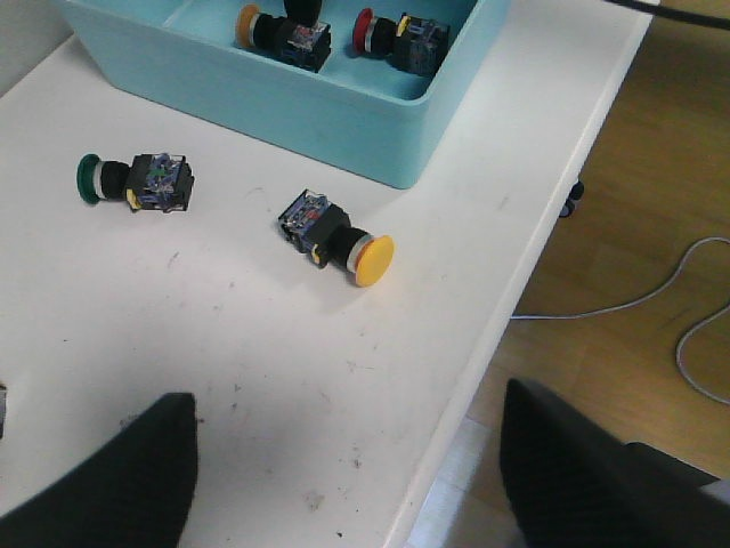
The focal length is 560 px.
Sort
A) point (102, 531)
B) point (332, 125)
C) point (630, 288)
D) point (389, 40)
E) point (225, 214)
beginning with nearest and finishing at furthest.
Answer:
point (102, 531) < point (332, 125) < point (225, 214) < point (389, 40) < point (630, 288)

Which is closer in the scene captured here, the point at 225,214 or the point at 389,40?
the point at 225,214

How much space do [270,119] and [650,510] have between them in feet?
1.272

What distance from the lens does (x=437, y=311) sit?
37.1 centimetres

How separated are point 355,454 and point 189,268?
0.575 ft

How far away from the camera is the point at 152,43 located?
1.317ft

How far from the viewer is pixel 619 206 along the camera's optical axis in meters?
1.331

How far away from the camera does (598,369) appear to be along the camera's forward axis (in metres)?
1.134

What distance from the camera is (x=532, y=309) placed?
1.211 metres

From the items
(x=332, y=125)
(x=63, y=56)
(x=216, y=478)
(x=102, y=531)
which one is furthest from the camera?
(x=63, y=56)

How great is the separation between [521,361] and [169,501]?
1130 mm

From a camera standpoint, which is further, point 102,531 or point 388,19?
point 388,19

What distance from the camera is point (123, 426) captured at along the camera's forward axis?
34.7 cm

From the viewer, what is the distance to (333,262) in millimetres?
394

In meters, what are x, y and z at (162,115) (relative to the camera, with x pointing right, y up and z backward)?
(-0.172, 0.113, -0.476)

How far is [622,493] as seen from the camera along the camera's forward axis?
0.071 meters

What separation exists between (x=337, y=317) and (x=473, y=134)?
18.7 centimetres

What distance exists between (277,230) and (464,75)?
0.181 metres

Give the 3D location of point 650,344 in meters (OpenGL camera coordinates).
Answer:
(0.585, -0.194, -1.156)

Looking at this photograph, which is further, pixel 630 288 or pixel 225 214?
pixel 630 288

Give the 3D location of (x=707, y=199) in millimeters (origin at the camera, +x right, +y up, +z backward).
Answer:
(806, 118, -1328)

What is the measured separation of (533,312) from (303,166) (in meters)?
0.893

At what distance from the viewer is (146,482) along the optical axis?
0.084 metres
